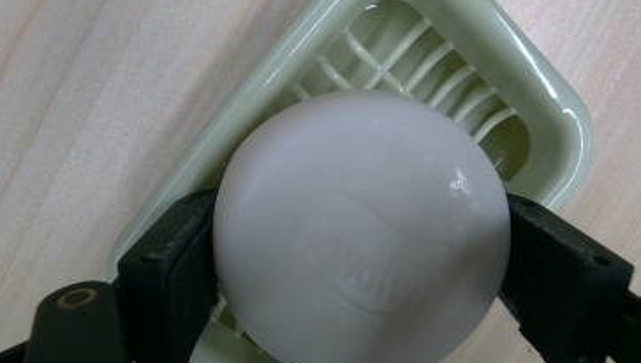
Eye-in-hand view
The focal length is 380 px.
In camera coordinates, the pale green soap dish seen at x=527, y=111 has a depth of 4.4 inches.
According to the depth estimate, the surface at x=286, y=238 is 3.0 inches from the camera.
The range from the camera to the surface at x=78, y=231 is 4.9 inches.
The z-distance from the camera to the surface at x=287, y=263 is 3.0 inches.
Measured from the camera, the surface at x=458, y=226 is 3.0 inches away.
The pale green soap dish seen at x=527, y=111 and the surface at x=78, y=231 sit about 5.7 inches from each other.
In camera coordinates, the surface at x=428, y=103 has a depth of 4.8 inches.
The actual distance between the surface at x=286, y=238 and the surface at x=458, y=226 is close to 1.3 inches.
